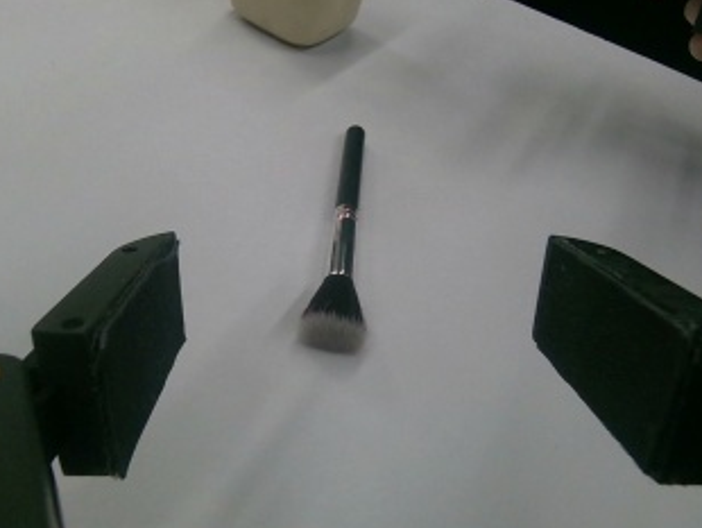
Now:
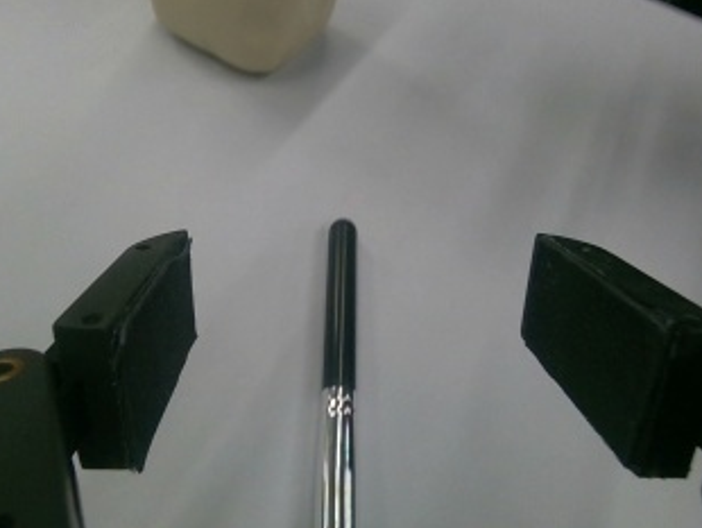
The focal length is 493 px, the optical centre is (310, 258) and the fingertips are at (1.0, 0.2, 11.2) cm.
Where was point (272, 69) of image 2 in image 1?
[313, 44]
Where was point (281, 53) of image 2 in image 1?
[320, 29]
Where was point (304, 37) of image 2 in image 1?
[337, 23]
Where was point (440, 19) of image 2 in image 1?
[437, 33]
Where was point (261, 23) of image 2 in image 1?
[308, 5]
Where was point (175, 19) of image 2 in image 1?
[244, 5]
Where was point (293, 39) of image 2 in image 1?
[329, 21]
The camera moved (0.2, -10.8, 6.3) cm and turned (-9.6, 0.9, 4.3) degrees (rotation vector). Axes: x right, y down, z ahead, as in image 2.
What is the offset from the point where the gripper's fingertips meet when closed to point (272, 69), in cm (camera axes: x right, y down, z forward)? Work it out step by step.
Same point in image 1: (313, 44)
Lens distortion: small
Corrected for the turn = (313, 44) rotated by (9.6, -0.9, -4.3) degrees = (284, -62)
Shift in y = -62 − 69 = -131 px
Pixels from centre = -62 − 258 = -320 px
Depth = (focal length × move down − pixels from centre × move ahead) / shift = (493 × (-10.8) − (-320) × 6.3) / (-131) = (-5324.4 − (-2016)) / (-131) = -3308.4 / (-131) = 25.3 cm
Right of the camera = (x − centre x) × depth / focal length = (272 − 310) × 25.3 / 493 = -2.0 cm
Down from the camera = (y − centre y) × depth / focal length = (69 − 258) × 25.3 / 493 = -9.7 cm
Offset = (right, down, depth) − fingertips = (-2.0, -9.7, 25.3) − (1.0, 0.2, 11.2) = (-3.0, -9.9, 14.1) cm
Between the fingers? no
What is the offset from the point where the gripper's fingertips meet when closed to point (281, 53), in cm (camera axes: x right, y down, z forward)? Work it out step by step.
Same point in image 1: (320, 29)
Lens distortion: small
Corrected for the turn = (320, 29) rotated by (9.6, -0.9, -4.3) degrees = (291, -81)
Shift in y = -81 − 53 = -134 px
Pixels from centre = -81 − 258 = -339 px
Depth = (focal length × move down − pixels from centre × move ahead) / shift = (493 × (-10.8) − (-339) × 6.3) / (-134) = (-5324.4 − (-2135.7)) / (-134) = -3188.7 / (-134) = 23.8 cm
Right of the camera = (x − centre x) × depth / focal length = (281 − 310) × 23.8 / 493 = -1.4 cm
Down from the camera = (y − centre y) × depth / focal length = (53 − 258) × 23.8 / 493 = -9.9 cm
Offset = (right, down, depth) − fingertips = (-1.4, -9.9, 23.8) − (1.0, 0.2, 11.2) = (-2.4, -10.1, 12.6) cm
Between the fingers? no
